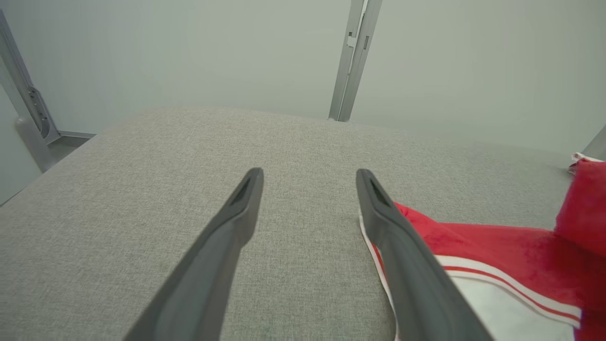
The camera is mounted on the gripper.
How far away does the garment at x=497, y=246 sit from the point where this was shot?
About 23.3 cm

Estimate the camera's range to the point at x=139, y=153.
About 30.1 cm

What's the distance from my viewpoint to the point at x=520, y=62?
About 66.6 cm

